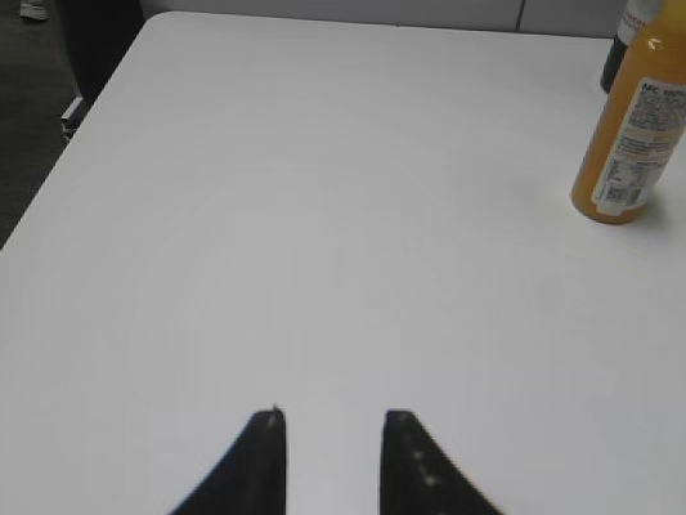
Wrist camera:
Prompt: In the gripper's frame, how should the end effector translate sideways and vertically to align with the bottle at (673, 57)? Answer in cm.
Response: Move 20.8 cm right and 7.0 cm up.

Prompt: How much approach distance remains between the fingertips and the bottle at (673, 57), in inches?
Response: About 12.2 in along the axis.

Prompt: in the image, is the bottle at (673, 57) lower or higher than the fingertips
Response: In the image, the bottle at (673, 57) appears higher than the fingertips.

